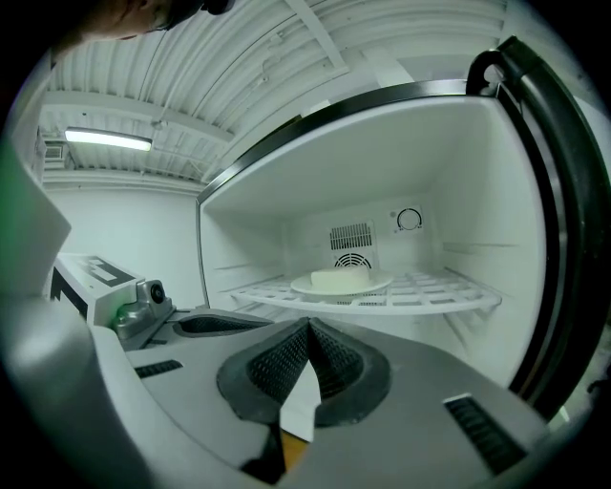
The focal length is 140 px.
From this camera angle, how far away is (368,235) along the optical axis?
0.291m

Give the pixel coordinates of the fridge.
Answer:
(459, 172)

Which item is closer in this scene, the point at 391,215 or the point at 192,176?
the point at 391,215

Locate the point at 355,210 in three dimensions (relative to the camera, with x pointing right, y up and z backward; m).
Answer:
(0.107, 0.077, -0.303)

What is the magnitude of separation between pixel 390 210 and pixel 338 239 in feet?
0.422

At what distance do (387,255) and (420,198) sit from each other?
0.434 feet

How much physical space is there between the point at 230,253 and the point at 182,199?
12.577 ft

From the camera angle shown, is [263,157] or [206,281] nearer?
[263,157]

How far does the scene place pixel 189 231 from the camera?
2847 mm

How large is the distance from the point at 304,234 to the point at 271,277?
13.8 centimetres

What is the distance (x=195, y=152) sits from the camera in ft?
6.392

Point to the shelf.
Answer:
(434, 296)

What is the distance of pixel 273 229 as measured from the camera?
0.381 meters

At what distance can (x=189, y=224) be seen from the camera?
2.846 meters

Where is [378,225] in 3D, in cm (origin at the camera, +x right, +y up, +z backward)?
(14.8, 4.1, -27.8)

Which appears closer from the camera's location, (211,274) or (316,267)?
(211,274)

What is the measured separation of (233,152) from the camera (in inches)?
79.55

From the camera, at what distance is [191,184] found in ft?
8.078

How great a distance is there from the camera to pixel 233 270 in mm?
277
